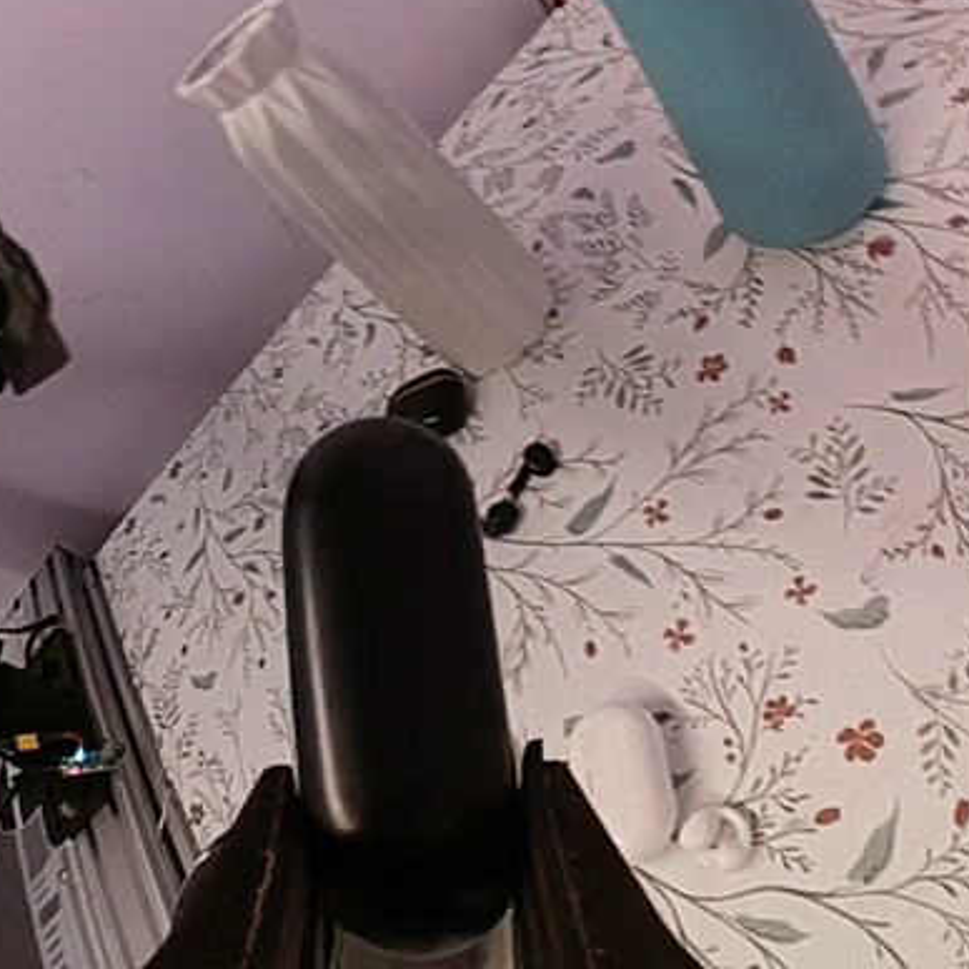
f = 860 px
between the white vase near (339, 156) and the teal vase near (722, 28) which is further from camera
the white vase

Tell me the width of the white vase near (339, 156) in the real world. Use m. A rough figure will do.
0.08 metres

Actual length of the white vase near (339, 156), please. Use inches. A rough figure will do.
10 inches

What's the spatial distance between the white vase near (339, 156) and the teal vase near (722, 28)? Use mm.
188 millimetres

